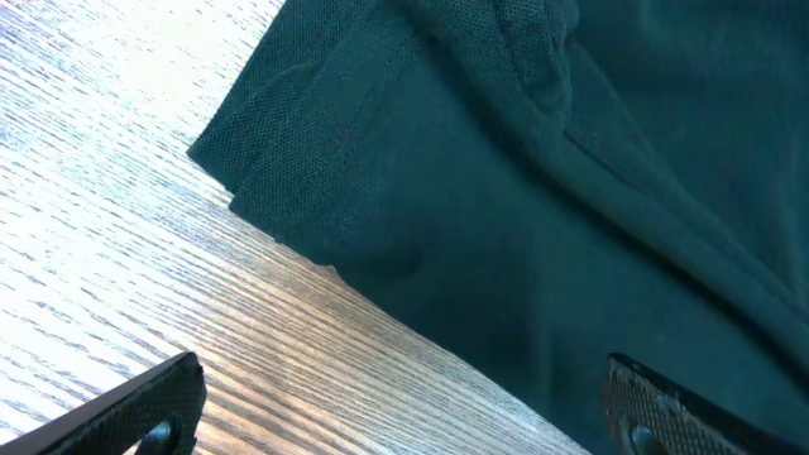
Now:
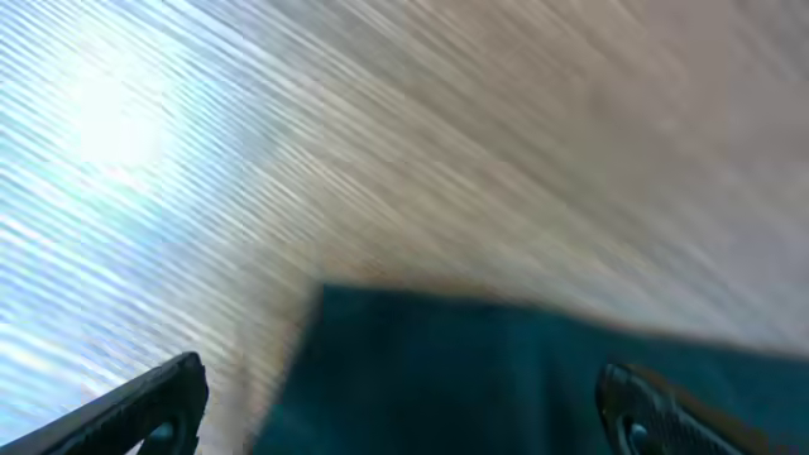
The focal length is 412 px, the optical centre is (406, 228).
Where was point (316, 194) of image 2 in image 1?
out of view
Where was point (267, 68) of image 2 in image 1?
out of view
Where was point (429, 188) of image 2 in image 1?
out of view
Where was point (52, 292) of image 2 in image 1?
out of view
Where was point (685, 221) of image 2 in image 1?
out of view
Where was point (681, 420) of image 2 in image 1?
on the gripper
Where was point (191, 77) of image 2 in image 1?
out of view
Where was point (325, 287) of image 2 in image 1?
out of view
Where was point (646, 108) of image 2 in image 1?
out of view
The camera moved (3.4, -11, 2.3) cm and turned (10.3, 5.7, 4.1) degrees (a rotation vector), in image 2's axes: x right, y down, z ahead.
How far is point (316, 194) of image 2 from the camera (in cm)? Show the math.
Match in image 1: out of view, so can't triangulate
Depth by eye ≈ 13.6 cm
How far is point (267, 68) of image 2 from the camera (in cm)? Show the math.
Match in image 1: out of view, so can't triangulate
Depth by eye ≈ 13.3 cm
